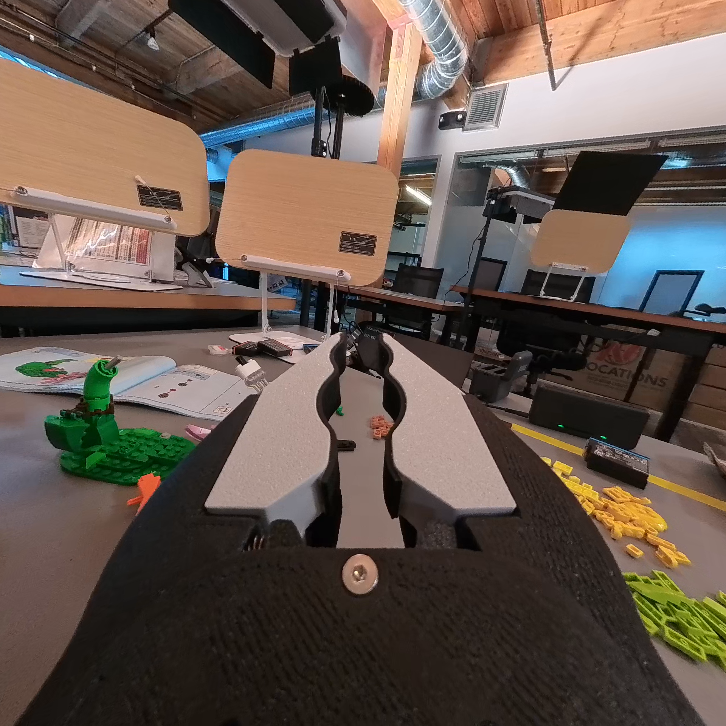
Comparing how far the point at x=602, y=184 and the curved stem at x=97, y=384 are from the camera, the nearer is the curved stem at x=97, y=384.
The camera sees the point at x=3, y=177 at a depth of 468 mm.
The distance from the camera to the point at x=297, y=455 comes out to 76 mm.
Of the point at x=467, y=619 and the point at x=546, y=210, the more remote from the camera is the point at x=546, y=210.
